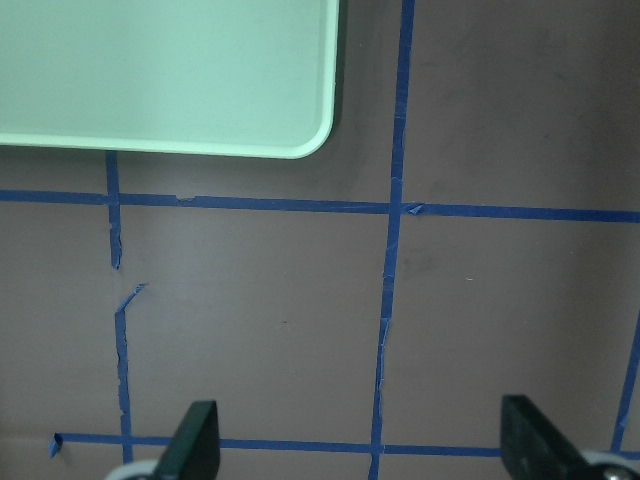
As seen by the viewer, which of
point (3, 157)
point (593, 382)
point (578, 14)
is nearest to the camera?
point (578, 14)

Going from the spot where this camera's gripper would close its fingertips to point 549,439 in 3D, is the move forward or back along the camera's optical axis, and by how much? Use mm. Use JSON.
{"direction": "back", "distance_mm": 43}

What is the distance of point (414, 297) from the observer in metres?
0.423

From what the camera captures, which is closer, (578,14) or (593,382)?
(578,14)

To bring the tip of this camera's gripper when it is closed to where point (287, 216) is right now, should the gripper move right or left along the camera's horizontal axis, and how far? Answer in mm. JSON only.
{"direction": "left", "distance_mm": 42}

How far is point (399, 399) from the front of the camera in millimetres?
447

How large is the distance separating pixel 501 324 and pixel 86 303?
0.382 metres

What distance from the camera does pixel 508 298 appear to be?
0.423 m

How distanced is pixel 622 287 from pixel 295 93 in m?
0.339

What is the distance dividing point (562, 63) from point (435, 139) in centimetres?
11.7

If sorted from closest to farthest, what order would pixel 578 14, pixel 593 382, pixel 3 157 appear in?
pixel 578 14, pixel 3 157, pixel 593 382

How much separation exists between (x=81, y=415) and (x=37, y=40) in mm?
341

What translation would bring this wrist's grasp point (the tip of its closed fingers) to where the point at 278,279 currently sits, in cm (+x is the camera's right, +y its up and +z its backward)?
(-5.1, 2.4, -25.8)

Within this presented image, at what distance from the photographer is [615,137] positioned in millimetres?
390

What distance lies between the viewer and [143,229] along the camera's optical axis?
40.8 centimetres

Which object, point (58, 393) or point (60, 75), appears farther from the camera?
point (58, 393)

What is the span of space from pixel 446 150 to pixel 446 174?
0.066 ft

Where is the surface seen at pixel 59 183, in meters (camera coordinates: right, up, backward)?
(-0.225, 0.050, -0.399)

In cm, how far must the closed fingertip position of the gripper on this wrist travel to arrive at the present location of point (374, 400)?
30.5

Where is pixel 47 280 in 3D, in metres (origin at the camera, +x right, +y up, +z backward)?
(-0.247, -0.035, -0.419)

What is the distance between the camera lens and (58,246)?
411 mm

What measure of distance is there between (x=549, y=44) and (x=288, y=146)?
226 mm

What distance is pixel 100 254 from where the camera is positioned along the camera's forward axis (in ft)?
1.355

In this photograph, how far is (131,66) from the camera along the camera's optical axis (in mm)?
375

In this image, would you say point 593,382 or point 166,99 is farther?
point 593,382

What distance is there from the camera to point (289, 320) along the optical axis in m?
0.428

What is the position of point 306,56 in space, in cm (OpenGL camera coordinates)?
(-1.2, 14.9, -37.3)
